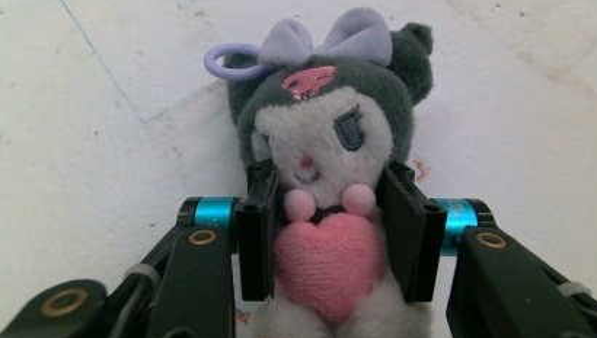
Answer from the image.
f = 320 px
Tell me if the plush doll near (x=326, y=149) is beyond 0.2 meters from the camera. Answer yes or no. no
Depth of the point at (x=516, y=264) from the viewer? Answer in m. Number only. 0.061
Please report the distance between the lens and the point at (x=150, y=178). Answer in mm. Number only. 145
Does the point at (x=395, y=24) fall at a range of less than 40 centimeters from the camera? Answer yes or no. yes
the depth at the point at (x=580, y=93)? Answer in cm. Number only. 15.9
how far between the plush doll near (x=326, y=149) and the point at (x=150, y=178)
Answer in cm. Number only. 9.9
